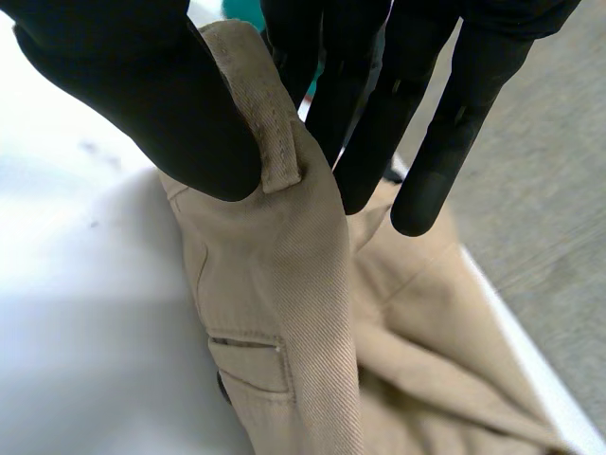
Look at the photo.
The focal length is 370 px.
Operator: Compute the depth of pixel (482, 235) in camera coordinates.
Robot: Maybe 27.8 in.
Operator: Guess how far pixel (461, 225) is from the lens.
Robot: It's roughly 29.1 in from the lens.
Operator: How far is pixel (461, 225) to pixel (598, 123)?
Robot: Somewhere around 10.8 in.
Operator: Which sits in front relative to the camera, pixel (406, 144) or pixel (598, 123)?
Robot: The nearer one is pixel (598, 123).
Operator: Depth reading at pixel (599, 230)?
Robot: About 23.1 in from the camera.
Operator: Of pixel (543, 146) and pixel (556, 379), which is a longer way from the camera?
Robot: The more distant is pixel (543, 146).
